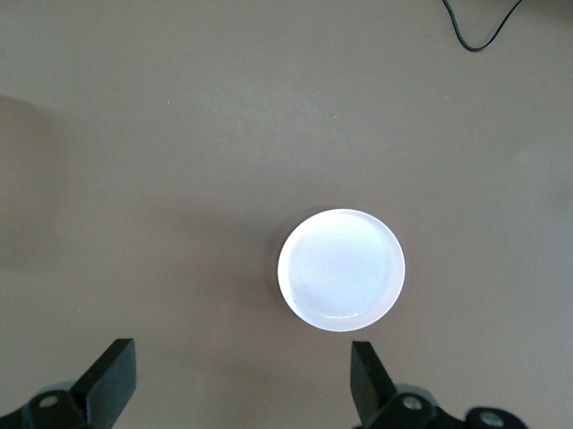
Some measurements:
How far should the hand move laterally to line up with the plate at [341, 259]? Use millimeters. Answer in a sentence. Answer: I need to move sideways to line up with the plate at [341, 259], and the move is 119 millimeters to the right.
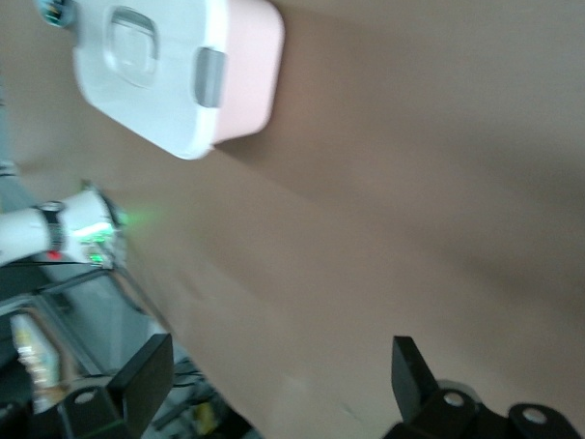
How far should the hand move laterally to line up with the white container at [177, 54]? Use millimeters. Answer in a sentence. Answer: I need to move sideways to line up with the white container at [177, 54], and the move is 152 millimeters to the left.
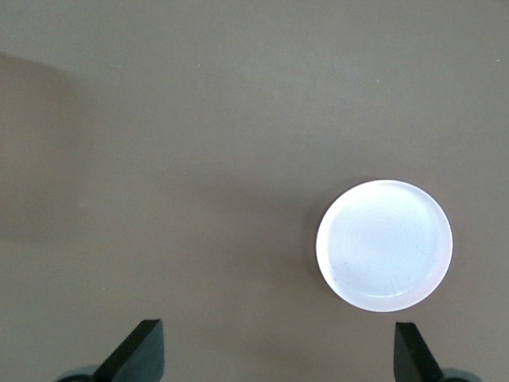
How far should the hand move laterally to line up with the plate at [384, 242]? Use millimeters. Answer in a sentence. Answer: I need to move sideways to line up with the plate at [384, 242], and the move is 120 millimeters to the right.
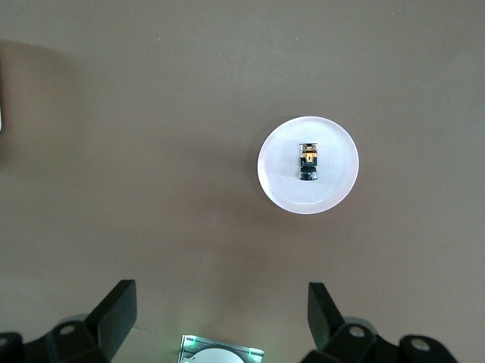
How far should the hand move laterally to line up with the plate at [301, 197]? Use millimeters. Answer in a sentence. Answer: I need to move sideways to line up with the plate at [301, 197], and the move is 127 millimeters to the right.
